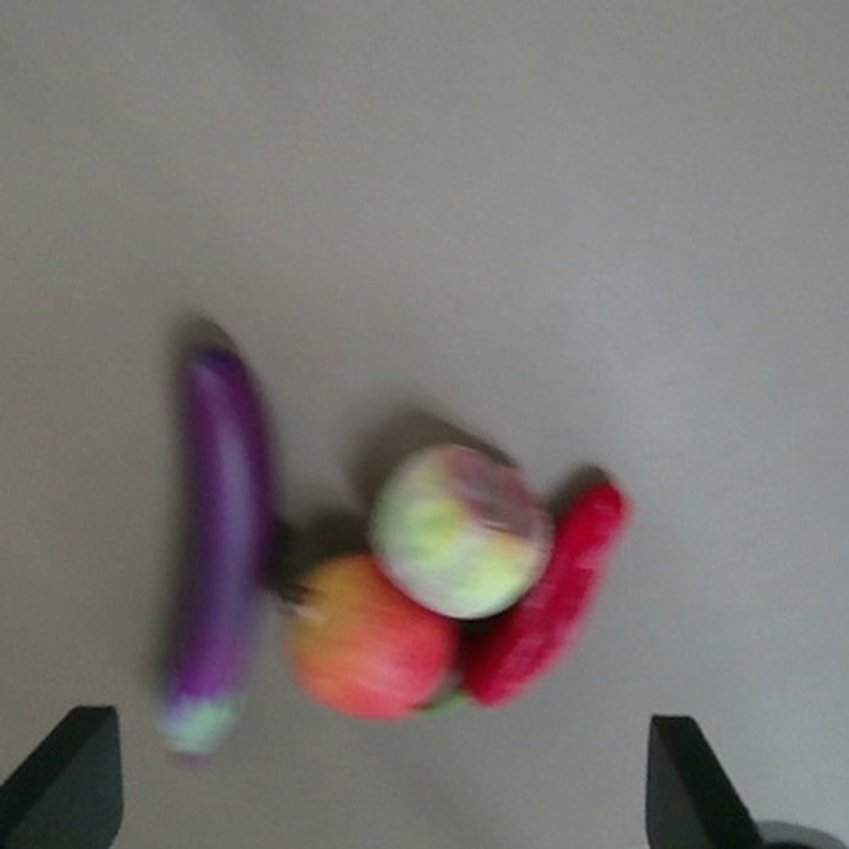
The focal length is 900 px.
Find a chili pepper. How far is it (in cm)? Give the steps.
Location: (523, 637)
Edges: (475, 700), (626, 501)
Size in pixels = √((626 − 475)² + (700 − 501)²) = 250 px
Actual size ≈ 12.3 cm
Distance = focal length × actual size ÷ size in pixels = 900 × 12.3 ÷ 250 = 44.3 cm
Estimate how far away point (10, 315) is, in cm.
38.5
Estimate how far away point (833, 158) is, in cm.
38.5
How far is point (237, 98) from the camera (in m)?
0.356
